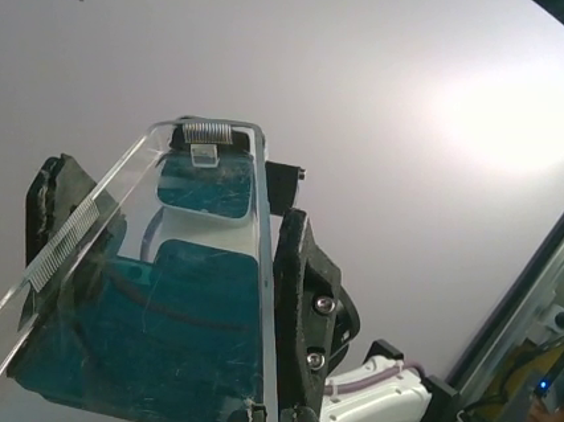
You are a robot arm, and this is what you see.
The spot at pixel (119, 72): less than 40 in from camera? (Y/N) Y.
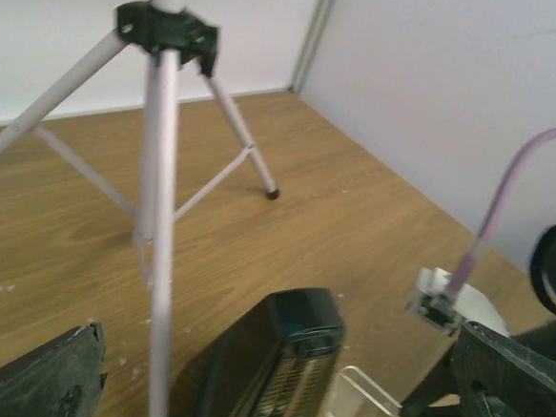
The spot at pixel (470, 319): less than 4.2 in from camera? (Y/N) N.
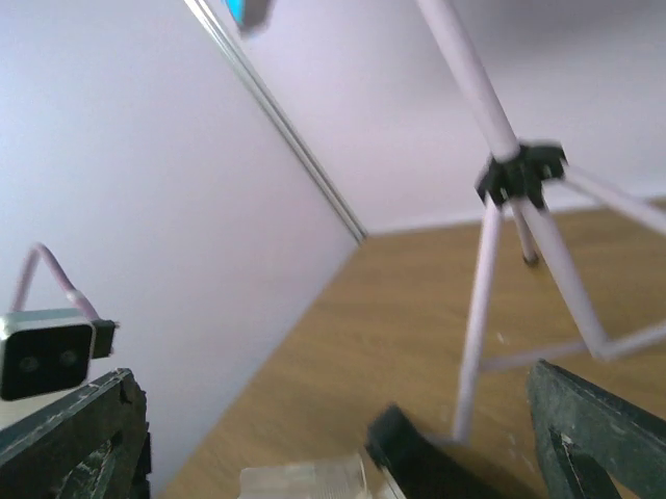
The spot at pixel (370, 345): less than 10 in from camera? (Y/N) N.
